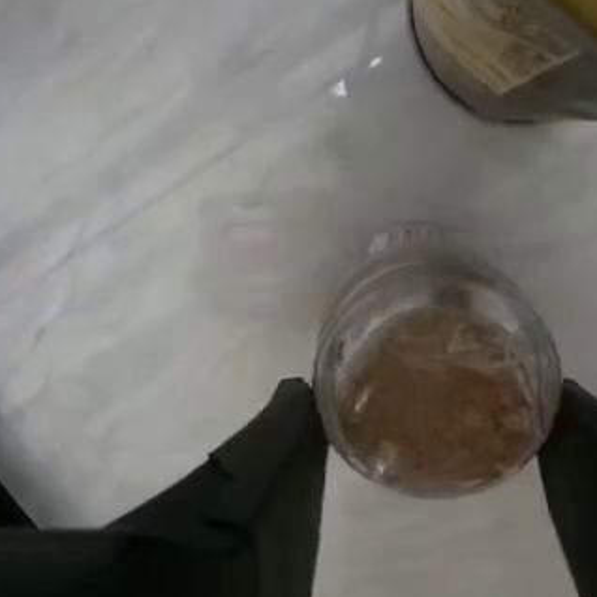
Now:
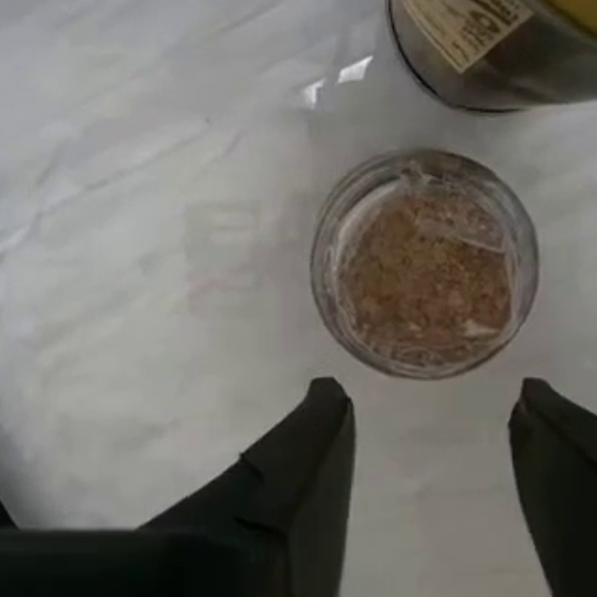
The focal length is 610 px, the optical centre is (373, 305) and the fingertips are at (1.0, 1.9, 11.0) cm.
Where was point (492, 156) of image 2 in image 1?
[535, 169]
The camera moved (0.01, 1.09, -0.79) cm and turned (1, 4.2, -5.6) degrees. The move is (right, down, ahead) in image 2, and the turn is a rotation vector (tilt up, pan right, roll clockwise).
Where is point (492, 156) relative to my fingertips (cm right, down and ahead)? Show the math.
Match in image 1: (535, 169)
Lens distortion: small
With the camera's turn undone = (535, 169) rotated by (-1, -4.2, 5.6) degrees = (499, 196)
Parallax in y = 196 - 156 = 40 px
Pixels from centre = 196 - 305 = -109 px
Depth = (focal length * move down - pixels from centre * move ahead) / parallax = (610 * 1.09 - (-109) * (-0.79)) / 40 = (664.9 - 86.11) / 40 = 578.79 / 40 = 14.5 cm
Right of the camera = (x - centre x) * depth / focal length = (492 - 373) * 14.5 / 610 = 2.8 cm
Down from the camera = (y - centre y) * depth / focal length = (156 - 305) * 14.5 / 610 = -3.5 cm
From the fingertips = (right, down, depth) - fingertips = (2.8, -3.5, 14.5) - (1.0, 1.9, 11.0) = (1.8, -5.4, 3.5) cm
Between the fingers? no
